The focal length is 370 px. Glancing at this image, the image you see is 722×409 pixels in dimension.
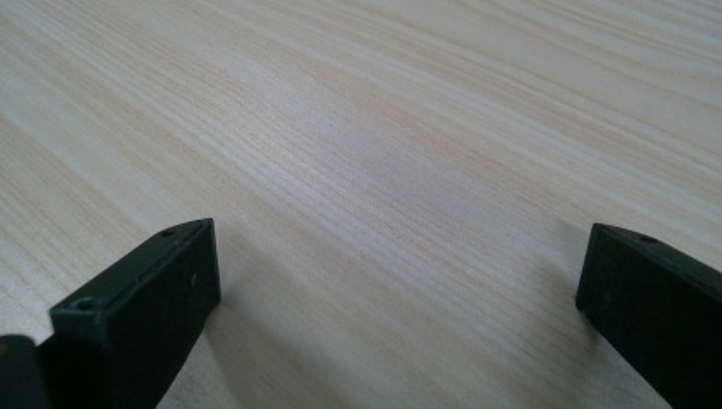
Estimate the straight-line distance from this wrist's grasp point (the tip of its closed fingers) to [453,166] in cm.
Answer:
2.8

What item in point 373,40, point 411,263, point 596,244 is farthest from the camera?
point 373,40

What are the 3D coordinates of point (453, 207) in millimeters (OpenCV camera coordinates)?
(28, 1, 110)

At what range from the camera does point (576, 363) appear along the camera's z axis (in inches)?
3.56

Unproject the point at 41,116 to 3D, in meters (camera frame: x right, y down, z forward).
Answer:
(-0.109, -0.030, 0.125)

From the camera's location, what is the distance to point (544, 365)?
90 mm

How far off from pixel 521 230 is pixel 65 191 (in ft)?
0.450

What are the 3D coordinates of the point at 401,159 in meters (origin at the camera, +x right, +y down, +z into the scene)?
(0.013, -0.014, 0.117)

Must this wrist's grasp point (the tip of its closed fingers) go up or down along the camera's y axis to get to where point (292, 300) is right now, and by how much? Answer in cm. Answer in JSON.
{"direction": "down", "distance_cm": 1.9}

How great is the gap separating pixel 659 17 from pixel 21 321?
9.39 inches

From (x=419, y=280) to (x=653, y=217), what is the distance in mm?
73

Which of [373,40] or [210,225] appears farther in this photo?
[373,40]

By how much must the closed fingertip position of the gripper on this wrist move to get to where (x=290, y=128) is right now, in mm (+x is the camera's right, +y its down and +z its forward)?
(-32, -32, 10)

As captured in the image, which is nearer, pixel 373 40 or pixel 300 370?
pixel 300 370

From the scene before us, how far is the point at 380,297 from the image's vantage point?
0.098 meters

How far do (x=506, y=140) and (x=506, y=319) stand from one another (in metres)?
0.057

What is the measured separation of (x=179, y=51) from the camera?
5.47 inches

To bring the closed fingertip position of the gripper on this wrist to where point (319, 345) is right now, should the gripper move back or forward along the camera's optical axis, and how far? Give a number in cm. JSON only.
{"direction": "back", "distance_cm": 2.0}

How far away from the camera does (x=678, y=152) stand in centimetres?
11.8

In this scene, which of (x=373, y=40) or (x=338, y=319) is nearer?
(x=338, y=319)

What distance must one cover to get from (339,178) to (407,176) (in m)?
0.021

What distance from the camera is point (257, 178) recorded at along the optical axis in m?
0.114

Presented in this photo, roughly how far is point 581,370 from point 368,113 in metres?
0.095

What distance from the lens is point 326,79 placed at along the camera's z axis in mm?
132

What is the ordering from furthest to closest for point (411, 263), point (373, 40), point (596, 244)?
point (373, 40) > point (411, 263) > point (596, 244)

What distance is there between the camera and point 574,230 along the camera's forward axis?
10.6 cm

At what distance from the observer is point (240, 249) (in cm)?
10.4
